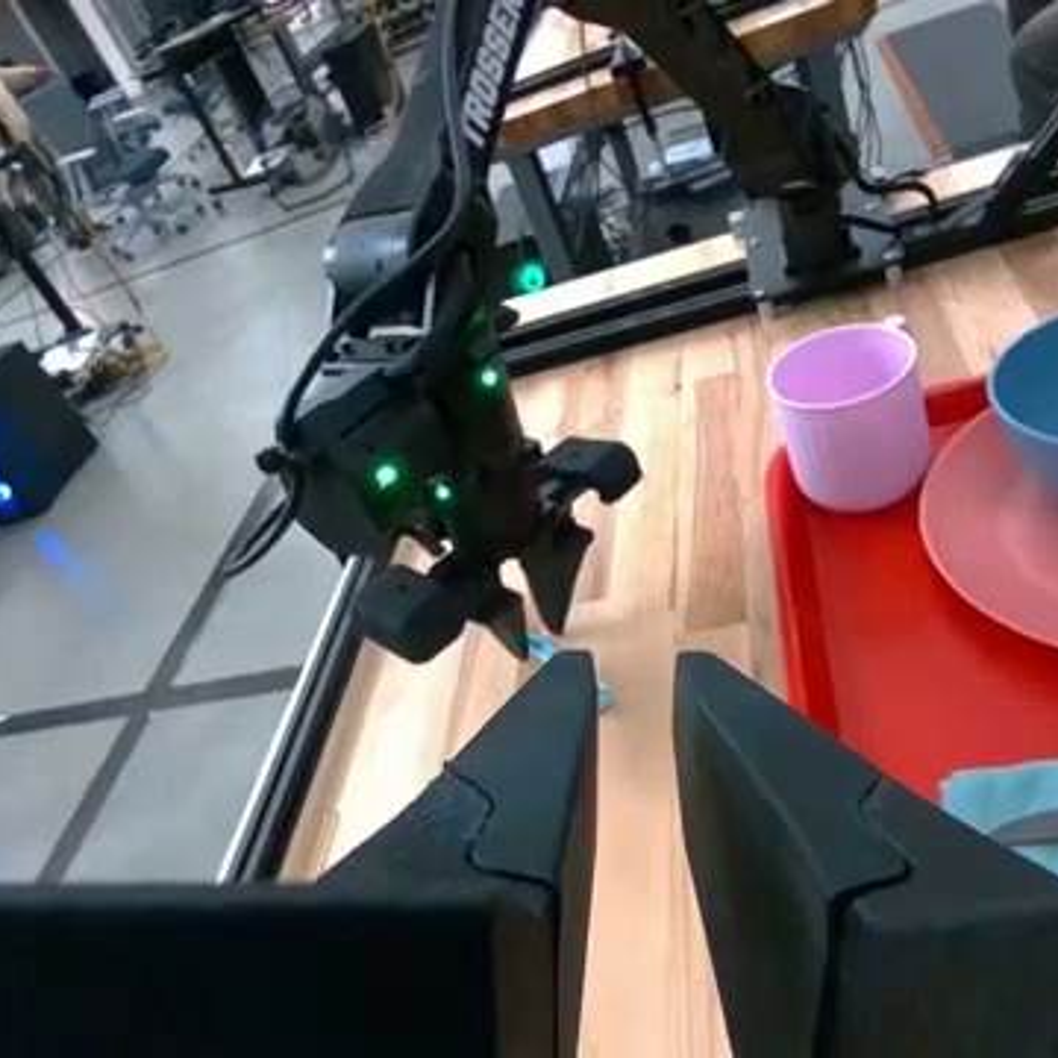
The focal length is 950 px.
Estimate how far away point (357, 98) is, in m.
6.01
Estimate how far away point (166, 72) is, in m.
5.45
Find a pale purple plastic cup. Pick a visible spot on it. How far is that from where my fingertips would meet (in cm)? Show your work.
Where the fingertips would meet: pixel (647, 703), depth ≈ 11.0 cm
Pale purple plastic cup: pixel (877, 442), depth ≈ 55.2 cm
Forward = object depth - fingertip depth = 55.2 - 11.0 = 44.2 cm
Right of the fingertips ≈ 17.5 cm
Down from the fingertips ≈ -7.4 cm
Straight-line distance = sqrt(forward^2 + right^2 + down^2) = sqrt(44.2^2 + 17.5^2 + (-7.4)^2) = 48.1 cm
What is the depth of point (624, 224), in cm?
250.8
